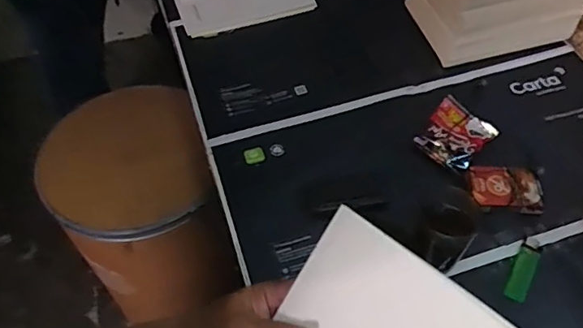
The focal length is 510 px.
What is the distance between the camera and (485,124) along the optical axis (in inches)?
28.28

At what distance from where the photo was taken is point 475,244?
0.61m

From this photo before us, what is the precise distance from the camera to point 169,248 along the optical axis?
39.18 inches

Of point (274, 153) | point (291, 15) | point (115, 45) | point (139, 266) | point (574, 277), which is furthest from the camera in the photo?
point (115, 45)

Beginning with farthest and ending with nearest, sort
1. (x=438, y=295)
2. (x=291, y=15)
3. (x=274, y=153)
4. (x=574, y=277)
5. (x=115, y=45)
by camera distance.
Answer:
(x=115, y=45), (x=291, y=15), (x=274, y=153), (x=574, y=277), (x=438, y=295)

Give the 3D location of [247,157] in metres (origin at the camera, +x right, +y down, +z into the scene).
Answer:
(-0.061, -0.009, 0.717)

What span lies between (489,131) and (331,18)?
37.9 centimetres

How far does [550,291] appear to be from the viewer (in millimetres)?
580

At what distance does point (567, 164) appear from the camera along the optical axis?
68.8 centimetres

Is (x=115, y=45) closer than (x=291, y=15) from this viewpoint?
No

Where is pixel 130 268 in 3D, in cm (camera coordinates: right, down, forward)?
(-32.5, 21.0, 103.8)

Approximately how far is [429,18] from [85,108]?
70.7cm

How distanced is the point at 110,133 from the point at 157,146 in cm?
10.4

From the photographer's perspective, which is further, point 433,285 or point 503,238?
point 503,238

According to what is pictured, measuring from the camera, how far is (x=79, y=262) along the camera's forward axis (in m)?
1.66

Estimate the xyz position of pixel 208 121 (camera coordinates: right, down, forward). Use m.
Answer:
(-0.125, -0.064, 0.777)

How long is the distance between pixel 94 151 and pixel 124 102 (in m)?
0.13

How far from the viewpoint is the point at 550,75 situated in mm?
793

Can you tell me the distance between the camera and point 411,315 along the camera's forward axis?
1.104ft

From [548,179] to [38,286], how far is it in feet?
5.00

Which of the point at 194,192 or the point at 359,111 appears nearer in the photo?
the point at 359,111

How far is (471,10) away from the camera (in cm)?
73.4

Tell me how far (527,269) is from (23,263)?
5.115ft
